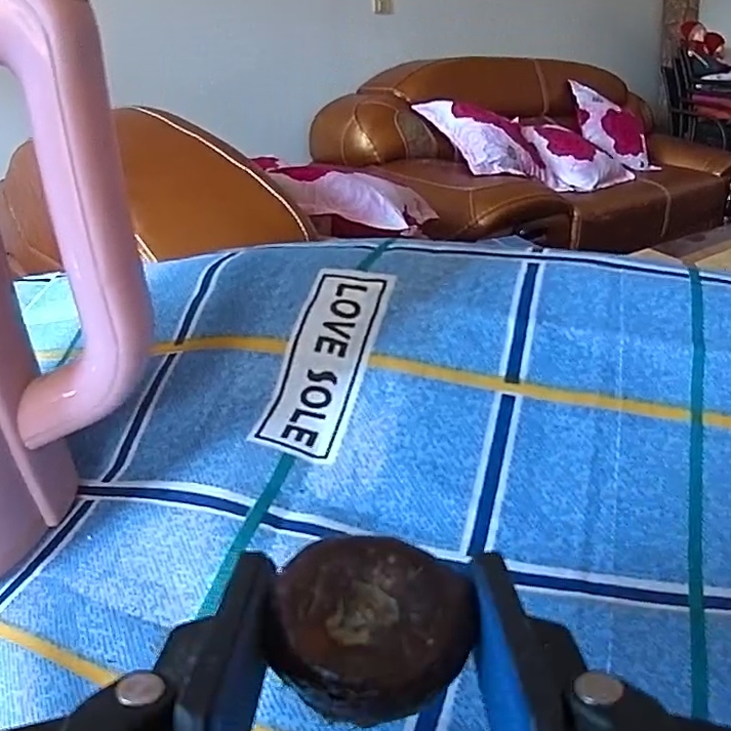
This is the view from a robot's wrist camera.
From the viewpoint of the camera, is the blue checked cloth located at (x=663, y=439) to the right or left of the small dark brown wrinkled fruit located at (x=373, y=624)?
right
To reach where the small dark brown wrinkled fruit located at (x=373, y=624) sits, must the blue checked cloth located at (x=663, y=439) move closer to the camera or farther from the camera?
closer
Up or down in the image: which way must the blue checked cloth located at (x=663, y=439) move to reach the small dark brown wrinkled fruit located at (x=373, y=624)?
down
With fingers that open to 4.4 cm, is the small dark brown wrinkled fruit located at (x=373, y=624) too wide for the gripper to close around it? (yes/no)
no
